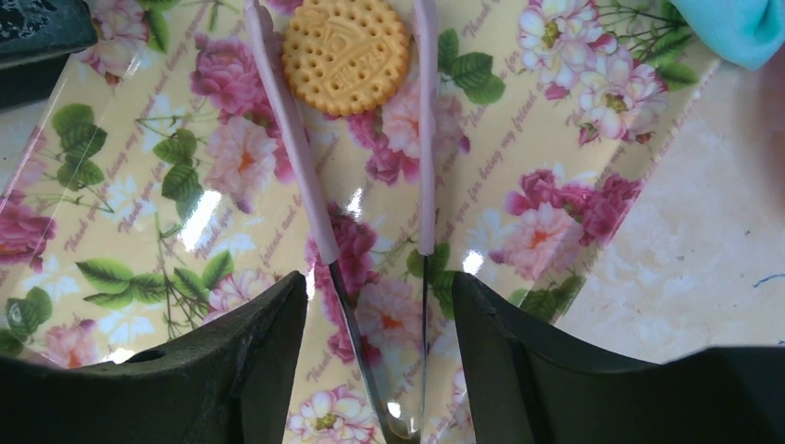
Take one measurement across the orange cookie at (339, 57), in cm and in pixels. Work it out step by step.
Physical size ~ 4.8 cm
Edge pixels: (282, 57), (408, 57)
Size in pixels = 408 - 282 = 126 px
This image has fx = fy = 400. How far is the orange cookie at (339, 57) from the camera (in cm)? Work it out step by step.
Distance = focal length * physical size / size in pixels = 400 * 4.8 / 126 = 15.2 cm
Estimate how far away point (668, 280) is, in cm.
16.7
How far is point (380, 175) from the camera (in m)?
0.162
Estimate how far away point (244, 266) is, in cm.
16.7
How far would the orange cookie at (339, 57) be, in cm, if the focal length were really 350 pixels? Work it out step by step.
Distance = focal length * physical size / size in pixels = 350 * 4.8 / 126 = 13.3 cm
